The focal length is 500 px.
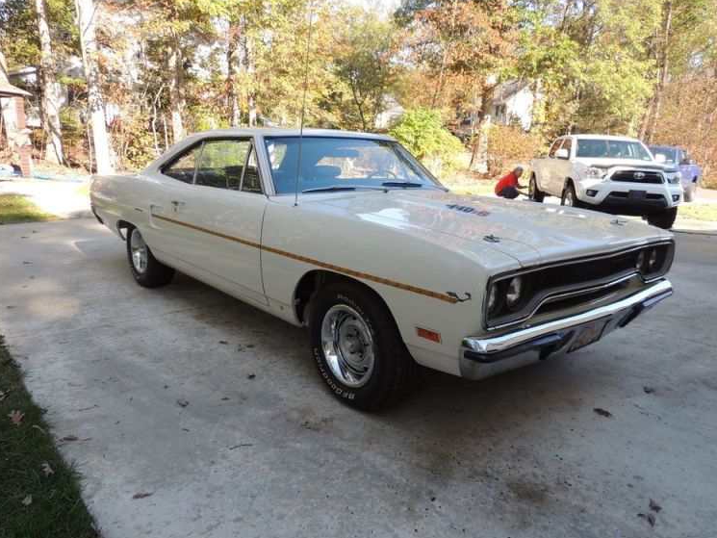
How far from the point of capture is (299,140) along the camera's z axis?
137 inches

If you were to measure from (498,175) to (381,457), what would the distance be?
65.5ft

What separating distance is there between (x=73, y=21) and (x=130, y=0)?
632 centimetres

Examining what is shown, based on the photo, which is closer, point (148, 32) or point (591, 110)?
point (148, 32)

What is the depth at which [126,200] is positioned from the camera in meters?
4.90

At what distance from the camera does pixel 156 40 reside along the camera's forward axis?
1593 centimetres

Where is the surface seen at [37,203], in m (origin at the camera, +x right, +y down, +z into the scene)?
(-6.47, -1.32, 10.13)

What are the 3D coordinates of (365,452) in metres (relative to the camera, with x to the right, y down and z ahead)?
(0.03, 0.93, 2.54)

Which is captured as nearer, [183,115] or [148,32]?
[148,32]

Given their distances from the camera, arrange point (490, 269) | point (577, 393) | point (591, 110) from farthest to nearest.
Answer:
point (591, 110)
point (577, 393)
point (490, 269)

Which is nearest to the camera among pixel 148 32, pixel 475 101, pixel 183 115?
pixel 148 32

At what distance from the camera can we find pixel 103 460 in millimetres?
2414

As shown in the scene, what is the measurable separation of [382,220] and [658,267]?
195 cm

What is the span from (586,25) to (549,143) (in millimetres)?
5849

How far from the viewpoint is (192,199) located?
12.9 feet

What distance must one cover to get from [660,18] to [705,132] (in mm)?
8031

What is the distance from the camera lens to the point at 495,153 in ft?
70.6

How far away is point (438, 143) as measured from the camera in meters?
15.2

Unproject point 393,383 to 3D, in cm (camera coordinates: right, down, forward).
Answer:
(19, 61, 267)

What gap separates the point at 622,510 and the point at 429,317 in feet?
3.85

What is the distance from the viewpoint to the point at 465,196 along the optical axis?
3849mm

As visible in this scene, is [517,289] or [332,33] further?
[332,33]

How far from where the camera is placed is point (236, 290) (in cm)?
367
